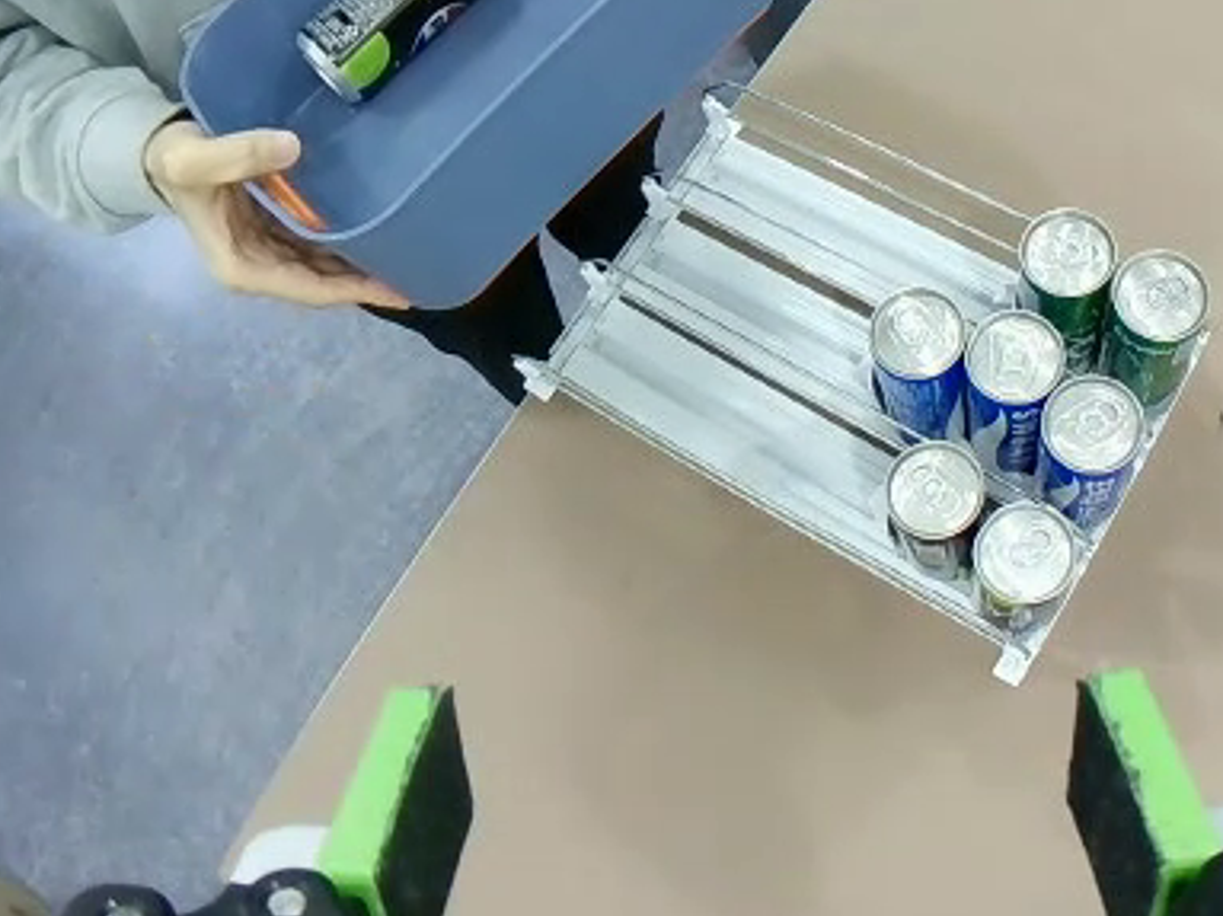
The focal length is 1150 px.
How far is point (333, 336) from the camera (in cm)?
188.0
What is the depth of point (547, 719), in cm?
68.9
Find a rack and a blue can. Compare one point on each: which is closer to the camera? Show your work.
Rack: at (720, 333), depth ≈ 75.8 cm
Blue can: at (918, 327), depth ≈ 59.3 cm
Depths: 59.3 < 75.8
Answer: blue can
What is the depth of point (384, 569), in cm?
170.3
